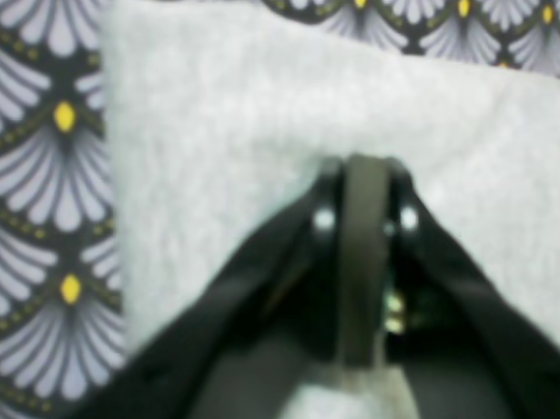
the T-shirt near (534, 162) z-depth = 123 mm
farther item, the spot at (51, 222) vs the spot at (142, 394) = the spot at (51, 222)
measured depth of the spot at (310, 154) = 108 mm
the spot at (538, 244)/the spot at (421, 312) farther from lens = the spot at (538, 244)
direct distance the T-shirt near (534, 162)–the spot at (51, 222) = 120 mm
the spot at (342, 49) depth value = 114 mm
